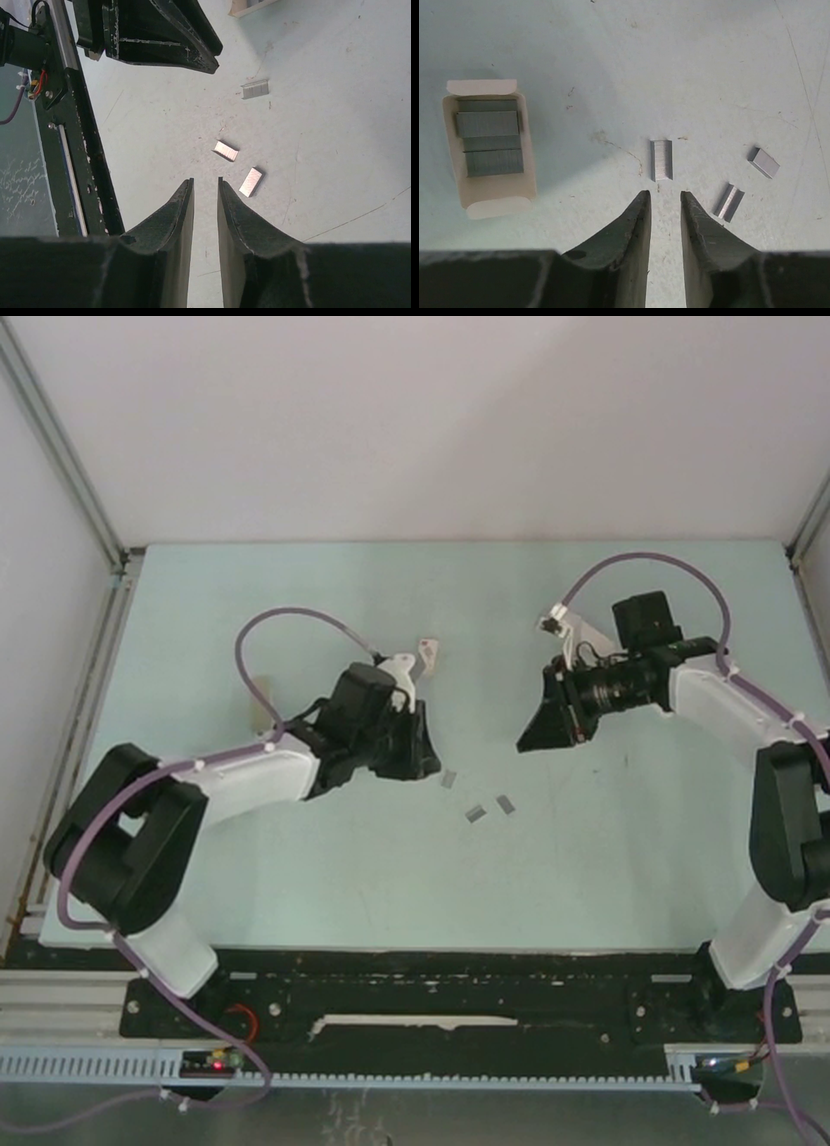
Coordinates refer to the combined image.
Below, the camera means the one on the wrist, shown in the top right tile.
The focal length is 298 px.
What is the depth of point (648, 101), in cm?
18.8
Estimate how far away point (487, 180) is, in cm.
15.0
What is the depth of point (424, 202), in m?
0.14
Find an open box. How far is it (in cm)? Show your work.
Pixel: (491, 197)
Endpoints: (480, 79), (500, 215)
Apparent size = sqrt((500 - 480)^2 + (215 - 79)^2) = 137 px
Physical size ≈ 6.6 cm
Depth = focal length * physical size / apparent size = 298 * 6.6 / 137 = 14.4 cm
